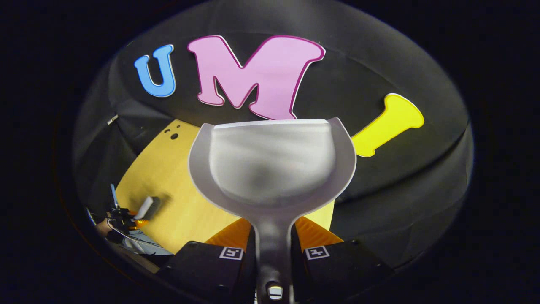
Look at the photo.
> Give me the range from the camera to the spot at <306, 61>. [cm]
About 21.4 cm.
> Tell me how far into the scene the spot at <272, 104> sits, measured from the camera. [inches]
About 14.0 in.
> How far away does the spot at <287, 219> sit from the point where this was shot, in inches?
About 4.4 in.
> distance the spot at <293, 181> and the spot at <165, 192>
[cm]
About 57.3 cm.
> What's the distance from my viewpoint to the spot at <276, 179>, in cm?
About 17.3 cm.
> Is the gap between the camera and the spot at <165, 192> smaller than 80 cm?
Yes.
